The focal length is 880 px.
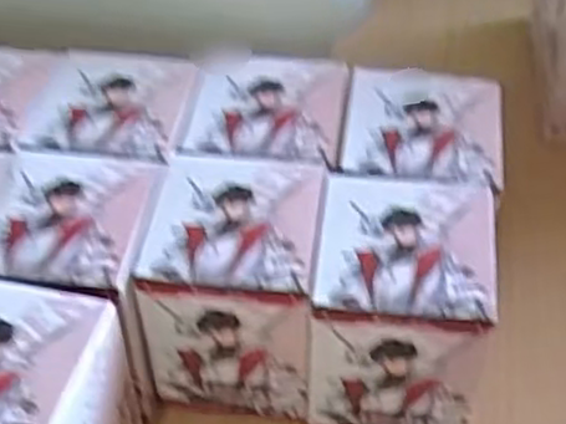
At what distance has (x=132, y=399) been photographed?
432 mm

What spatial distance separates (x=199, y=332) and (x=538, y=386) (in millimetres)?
197

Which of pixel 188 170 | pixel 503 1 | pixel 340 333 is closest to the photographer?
pixel 340 333

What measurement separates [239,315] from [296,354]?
38 mm

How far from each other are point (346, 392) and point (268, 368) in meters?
0.041

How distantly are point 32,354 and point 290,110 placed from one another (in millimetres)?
197

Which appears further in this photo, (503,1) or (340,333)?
(503,1)

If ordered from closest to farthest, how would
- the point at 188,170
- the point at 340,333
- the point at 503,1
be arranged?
1. the point at 340,333
2. the point at 188,170
3. the point at 503,1

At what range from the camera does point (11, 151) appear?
1.501 ft

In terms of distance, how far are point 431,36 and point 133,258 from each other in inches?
16.38

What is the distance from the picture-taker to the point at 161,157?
1.483ft

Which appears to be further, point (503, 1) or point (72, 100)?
point (503, 1)

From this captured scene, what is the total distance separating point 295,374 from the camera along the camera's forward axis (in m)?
0.434

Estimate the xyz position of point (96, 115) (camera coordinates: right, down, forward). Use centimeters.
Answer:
(-10.0, -5.2, 47.5)

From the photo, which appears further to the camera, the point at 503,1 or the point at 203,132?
the point at 503,1

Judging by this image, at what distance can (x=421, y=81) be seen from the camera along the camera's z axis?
1.597 feet

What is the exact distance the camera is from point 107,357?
15.00 inches

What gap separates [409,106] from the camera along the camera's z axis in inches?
18.65

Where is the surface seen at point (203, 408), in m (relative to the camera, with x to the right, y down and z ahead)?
(-0.043, 0.106, 0.469)

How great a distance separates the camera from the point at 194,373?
1.450 ft

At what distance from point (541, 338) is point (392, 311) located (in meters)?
0.165

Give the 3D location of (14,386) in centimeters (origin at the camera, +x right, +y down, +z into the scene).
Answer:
(-10.8, 7.0, 34.8)

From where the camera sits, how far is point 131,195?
42.7cm
